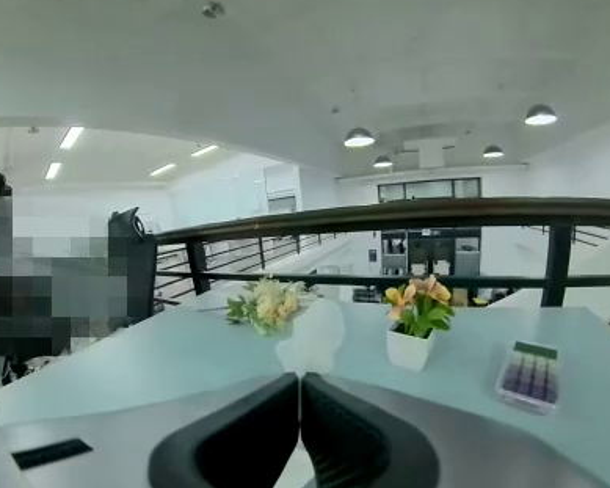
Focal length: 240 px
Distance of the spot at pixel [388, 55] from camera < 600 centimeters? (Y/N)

Y

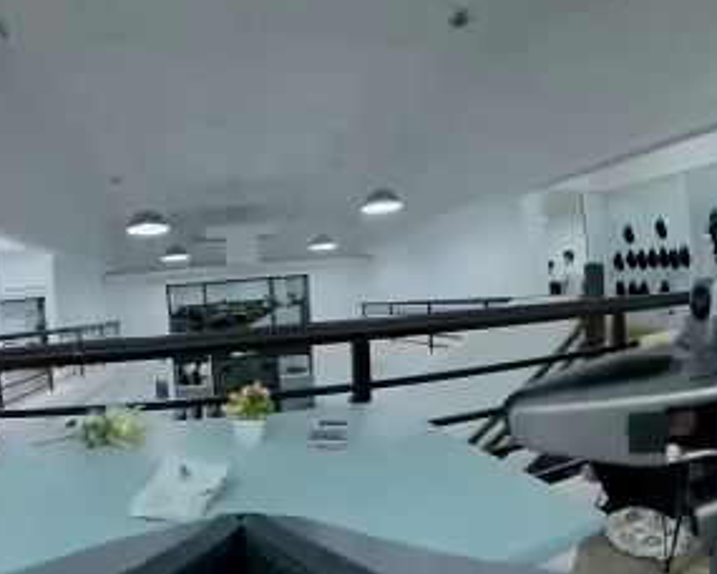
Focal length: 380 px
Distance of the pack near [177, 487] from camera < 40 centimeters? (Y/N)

N

